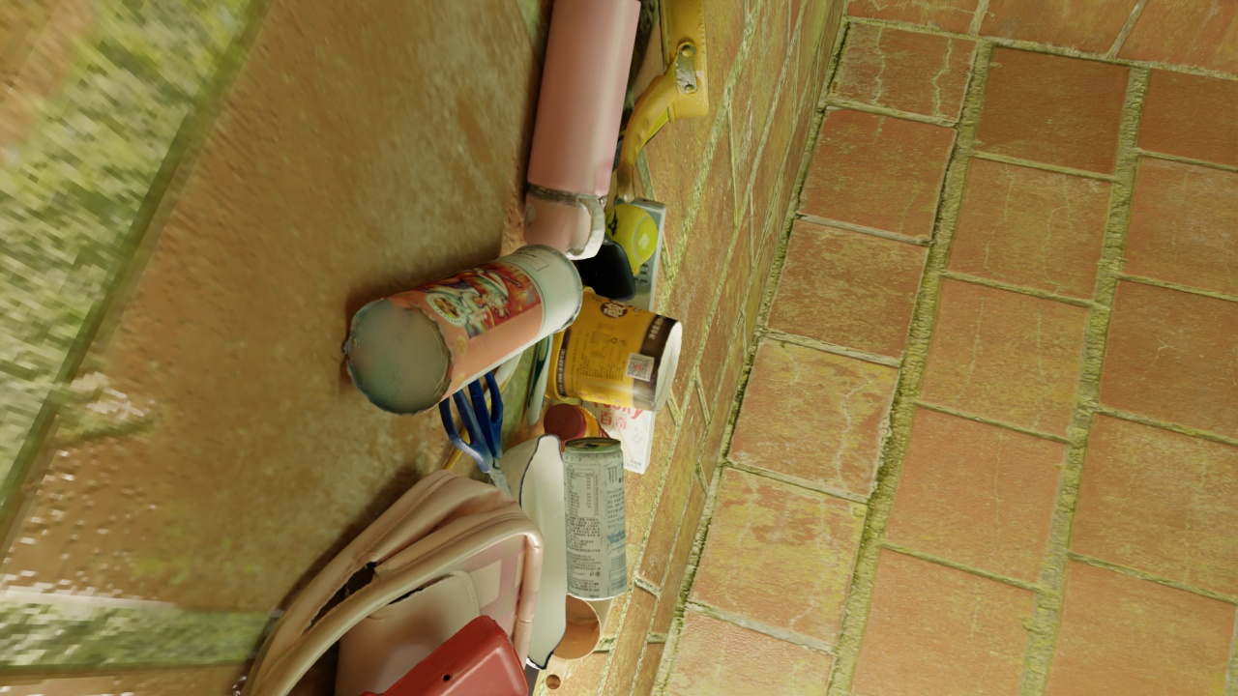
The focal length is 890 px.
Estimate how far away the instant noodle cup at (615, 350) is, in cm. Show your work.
Opposite edges: (552, 348), (671, 384)
Real size parallel to the image plane ≈ 12.3 cm
Size in the image = √((671 − 552)² + (384 − 348)²) = 124 px
Distance = focal length × real size ÷ size in the image = 890 × 12.3 ÷ 124 = 88.3 cm
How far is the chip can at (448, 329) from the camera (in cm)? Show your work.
Opposite edges: (347, 372), (583, 287)
Real size parallel to the image plane ≈ 16.6 cm
Size in the image = √((583 − 347)² + (372 − 287)²) = 251 px
Distance = focal length × real size ÷ size in the image = 890 × 16.6 ÷ 251 = 58.9 cm
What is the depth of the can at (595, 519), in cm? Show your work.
Opposite edges: (593, 437), (598, 601)
Real size parallel to the image plane ≈ 15.5 cm
Size in the image = √((598 − 593)² + (601 − 437)²) = 164 px
Distance = focal length × real size ÷ size in the image = 890 × 15.5 ÷ 164 = 84.1 cm
